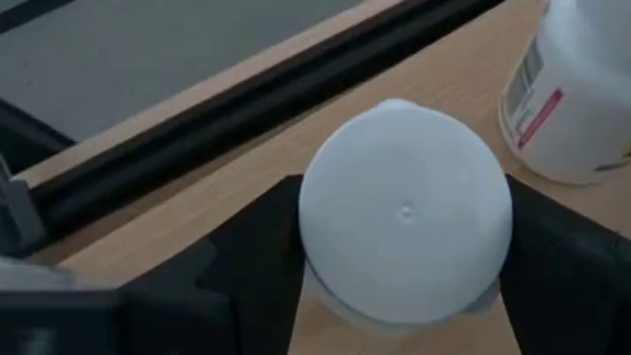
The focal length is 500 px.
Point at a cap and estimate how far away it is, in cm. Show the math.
Location: (403, 294)
Endpoints: (406, 101), (406, 329)
Size in pixels = 329 - 101 = 228 px
Real size ≈ 4.0 cm
Depth = focal length * real size / size in pixels = 500 * 4.0 / 228 = 8.8 cm
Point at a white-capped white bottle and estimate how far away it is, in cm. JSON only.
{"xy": [403, 212], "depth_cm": 8.6}
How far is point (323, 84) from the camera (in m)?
0.220
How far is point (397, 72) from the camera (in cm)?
19.5
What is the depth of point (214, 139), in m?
0.215
